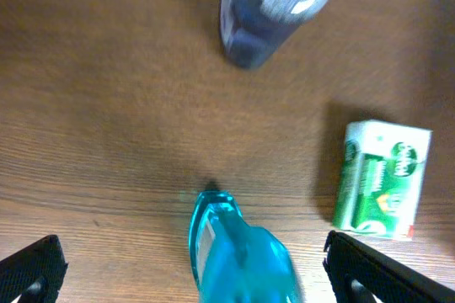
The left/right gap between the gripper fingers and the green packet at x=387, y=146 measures 5.6in to the right.
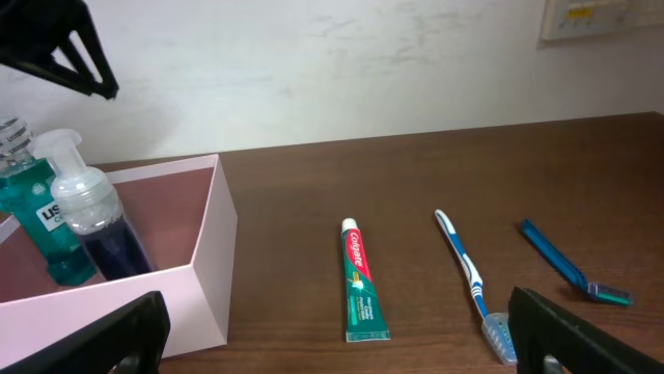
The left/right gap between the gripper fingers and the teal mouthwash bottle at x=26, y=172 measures 11.1in to the left.
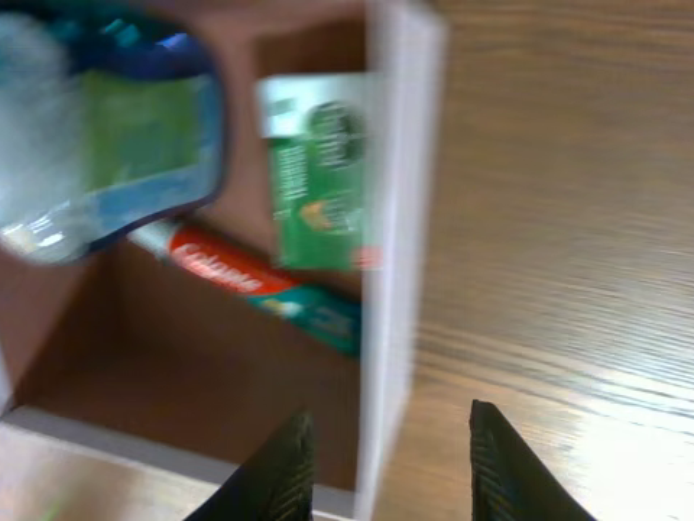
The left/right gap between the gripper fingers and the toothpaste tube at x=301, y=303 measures 1.7in to the left.
